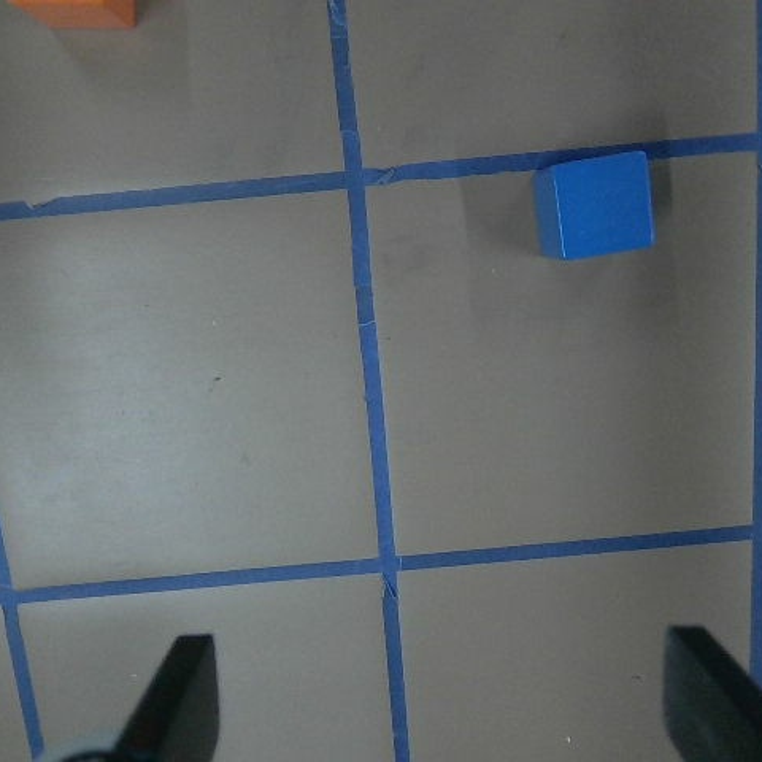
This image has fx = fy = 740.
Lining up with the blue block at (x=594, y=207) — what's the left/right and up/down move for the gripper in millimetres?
98 mm to the right; 122 mm up

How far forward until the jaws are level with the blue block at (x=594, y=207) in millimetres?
About 238 mm

